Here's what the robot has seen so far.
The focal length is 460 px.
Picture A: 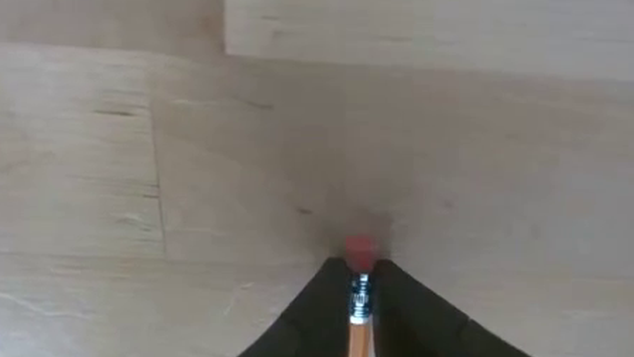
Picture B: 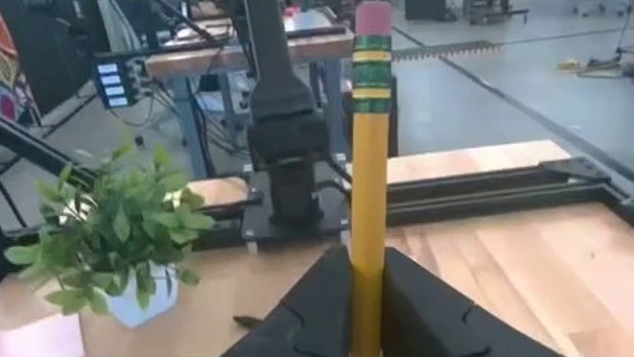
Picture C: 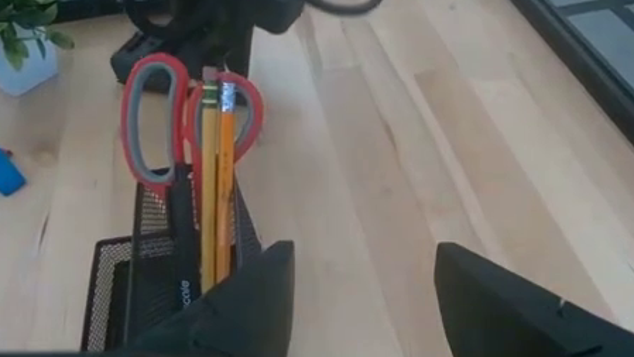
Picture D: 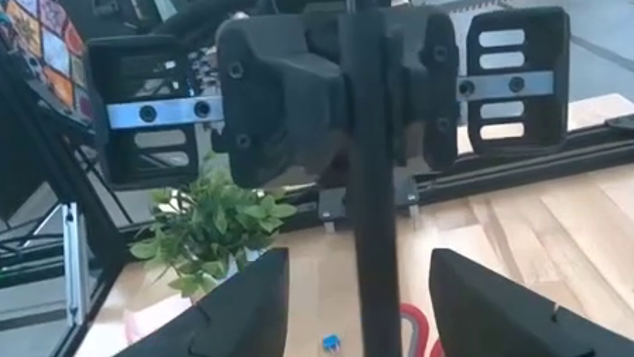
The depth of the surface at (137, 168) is 18.5 cm.
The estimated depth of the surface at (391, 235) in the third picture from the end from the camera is 52.9 cm.
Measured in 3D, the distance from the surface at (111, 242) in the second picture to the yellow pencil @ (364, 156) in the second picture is 34.1 cm.
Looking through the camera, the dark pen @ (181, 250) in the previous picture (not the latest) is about 25.0 cm away.
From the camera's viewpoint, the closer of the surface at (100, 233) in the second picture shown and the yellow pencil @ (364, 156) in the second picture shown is the yellow pencil @ (364, 156) in the second picture shown.
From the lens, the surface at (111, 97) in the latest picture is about 17.9 cm away.
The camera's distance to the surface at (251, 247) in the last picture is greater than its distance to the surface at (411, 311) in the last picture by 21.8 cm.
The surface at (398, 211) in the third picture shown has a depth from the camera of 35.0 cm.
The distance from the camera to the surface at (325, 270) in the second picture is 8.8 cm.
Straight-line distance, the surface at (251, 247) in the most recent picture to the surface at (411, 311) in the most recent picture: 24.8 cm.
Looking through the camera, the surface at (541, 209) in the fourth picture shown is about 51.3 cm away.
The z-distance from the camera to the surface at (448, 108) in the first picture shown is 8.4 cm.
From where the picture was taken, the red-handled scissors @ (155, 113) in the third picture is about 43.2 cm away.
